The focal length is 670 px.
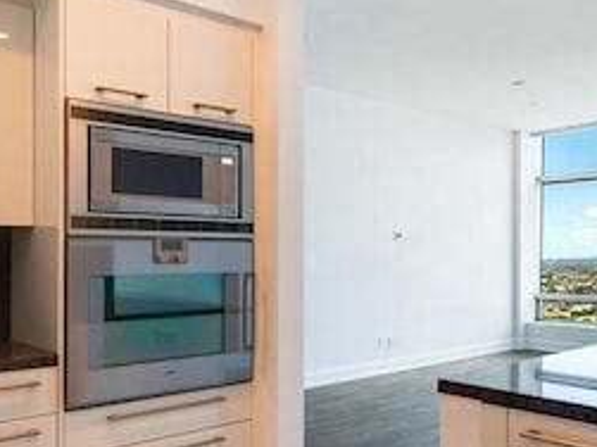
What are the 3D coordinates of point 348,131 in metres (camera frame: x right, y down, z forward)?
(0.54, -0.86, 6.80)

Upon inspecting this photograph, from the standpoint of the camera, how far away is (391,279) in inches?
277

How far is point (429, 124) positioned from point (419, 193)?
2.58ft

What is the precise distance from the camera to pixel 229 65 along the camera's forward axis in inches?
122

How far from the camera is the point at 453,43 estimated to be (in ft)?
17.1

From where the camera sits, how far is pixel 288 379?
297 cm

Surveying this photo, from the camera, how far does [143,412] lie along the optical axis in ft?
8.86

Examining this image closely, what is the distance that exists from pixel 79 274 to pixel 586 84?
512 centimetres

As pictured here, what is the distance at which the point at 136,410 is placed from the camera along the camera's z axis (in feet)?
8.81

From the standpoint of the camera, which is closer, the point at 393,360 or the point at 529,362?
the point at 529,362

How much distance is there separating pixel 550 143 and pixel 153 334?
277 inches

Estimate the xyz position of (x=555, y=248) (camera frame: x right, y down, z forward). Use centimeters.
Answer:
(334, 31, 829)

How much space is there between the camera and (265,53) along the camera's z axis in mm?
3145

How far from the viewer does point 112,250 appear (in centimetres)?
269

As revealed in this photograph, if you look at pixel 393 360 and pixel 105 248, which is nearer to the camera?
pixel 105 248

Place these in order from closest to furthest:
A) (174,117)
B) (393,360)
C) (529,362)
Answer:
1. (529,362)
2. (174,117)
3. (393,360)

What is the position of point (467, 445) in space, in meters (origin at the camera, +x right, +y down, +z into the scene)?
(0.43, 0.56, 1.58)

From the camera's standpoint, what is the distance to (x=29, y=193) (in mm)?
2897

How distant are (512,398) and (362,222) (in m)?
5.39

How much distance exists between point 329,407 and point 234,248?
2.75 m

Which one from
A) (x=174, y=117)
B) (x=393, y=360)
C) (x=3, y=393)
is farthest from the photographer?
(x=393, y=360)

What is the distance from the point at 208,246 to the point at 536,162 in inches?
263

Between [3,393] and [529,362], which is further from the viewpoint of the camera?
[3,393]
